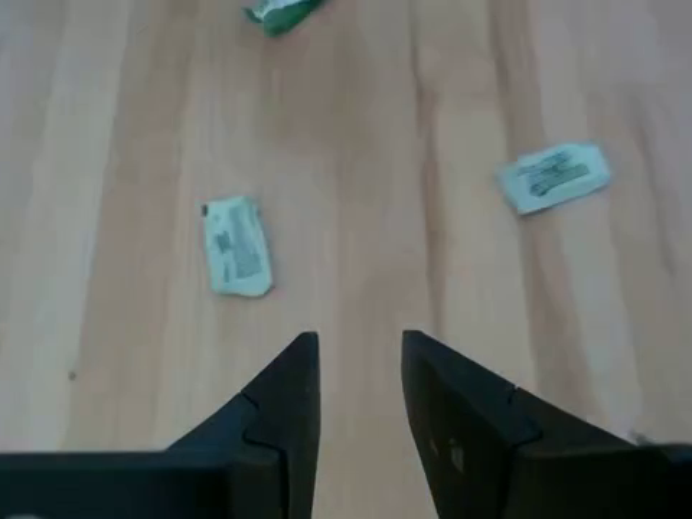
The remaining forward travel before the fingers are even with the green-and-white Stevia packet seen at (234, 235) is 0.15 m.
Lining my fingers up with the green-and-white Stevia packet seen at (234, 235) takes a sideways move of 0.05 m left.
